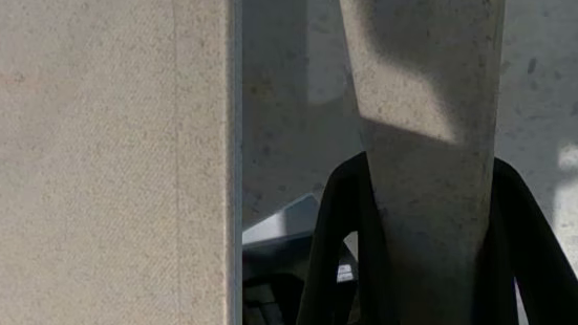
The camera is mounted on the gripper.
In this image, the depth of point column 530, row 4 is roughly 18.6cm.
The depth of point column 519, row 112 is 19.6cm.
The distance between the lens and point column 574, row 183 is 20.1cm.
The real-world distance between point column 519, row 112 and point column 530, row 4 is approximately 3.2cm.
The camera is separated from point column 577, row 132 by 19.6cm.
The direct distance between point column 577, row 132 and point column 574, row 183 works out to 1.7cm.
